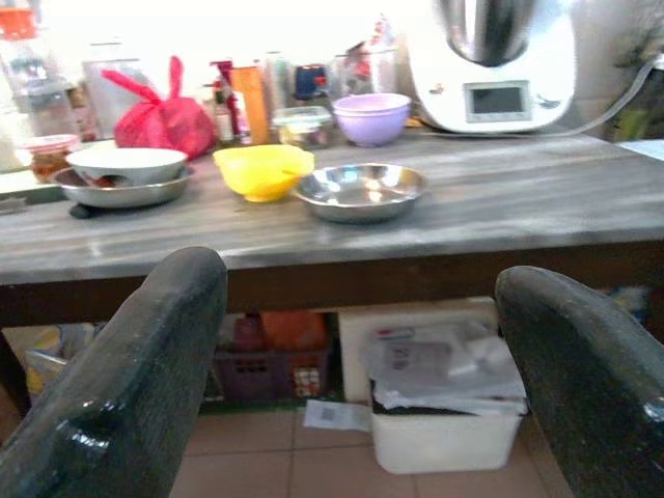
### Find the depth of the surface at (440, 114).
77.0cm

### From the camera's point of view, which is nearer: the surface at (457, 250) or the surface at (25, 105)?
the surface at (457, 250)

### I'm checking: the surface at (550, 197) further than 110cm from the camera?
no

